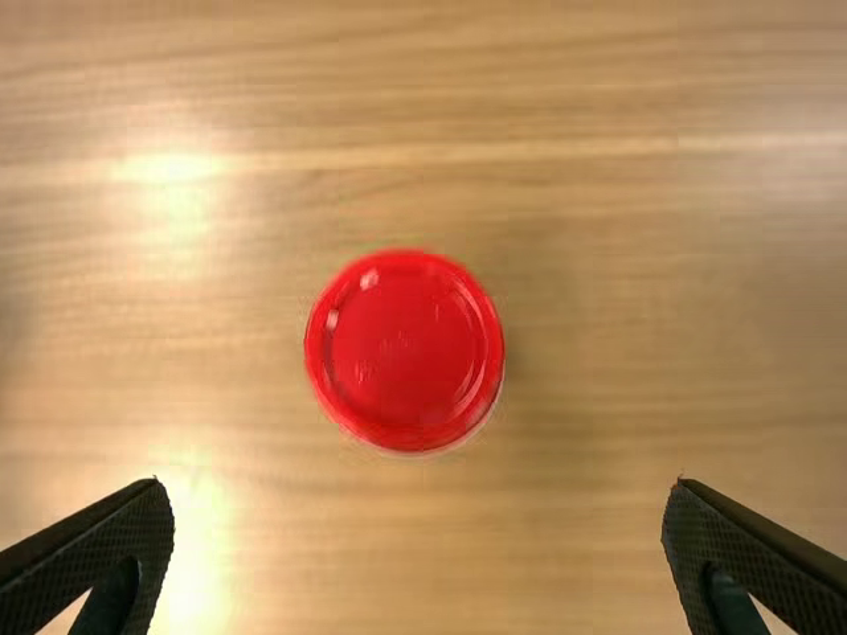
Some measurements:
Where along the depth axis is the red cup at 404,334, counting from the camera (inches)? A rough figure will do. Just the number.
6
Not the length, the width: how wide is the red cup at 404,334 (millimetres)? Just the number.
62
